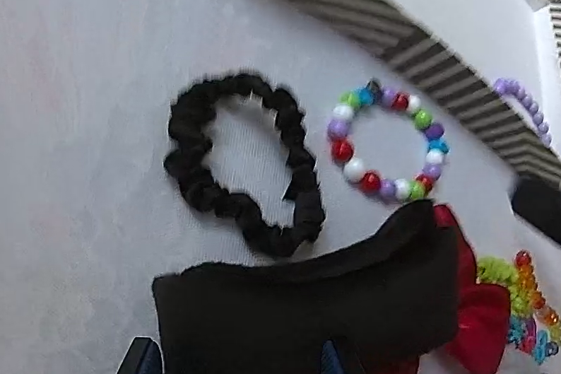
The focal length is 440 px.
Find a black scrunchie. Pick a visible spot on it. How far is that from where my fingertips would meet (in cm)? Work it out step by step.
Where the fingertips would meet: at (241, 349), depth: about 13.1 cm
Black scrunchie: at (193, 111), depth: about 14.9 cm
Ahead = object depth - fingertip depth = 14.9 - 13.1 = 1.8 cm
Right of the fingertips: about -1.7 cm
Down from the fingertips: about -7.9 cm
Straight-line distance = sqrt(ahead^2 + right^2 + down^2) = sqrt(1.8^2 + (-1.7)^2 + (-7.9)^2) = 8.3 cm
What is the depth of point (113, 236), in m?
0.14
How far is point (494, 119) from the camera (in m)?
0.21
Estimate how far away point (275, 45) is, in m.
0.18
